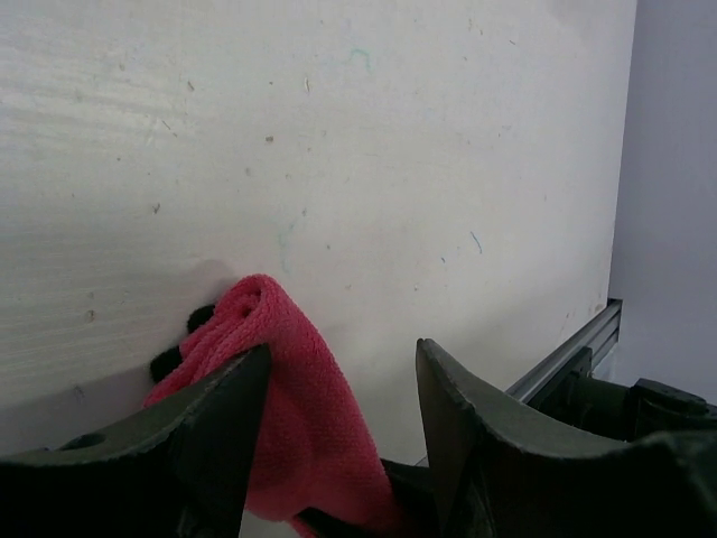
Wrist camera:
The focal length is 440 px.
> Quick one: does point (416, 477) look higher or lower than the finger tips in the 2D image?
Point (416, 477) is lower in the 2D image.
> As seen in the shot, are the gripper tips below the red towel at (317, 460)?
No.
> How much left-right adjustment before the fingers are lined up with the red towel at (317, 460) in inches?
Probably 0.4 inches to the left.
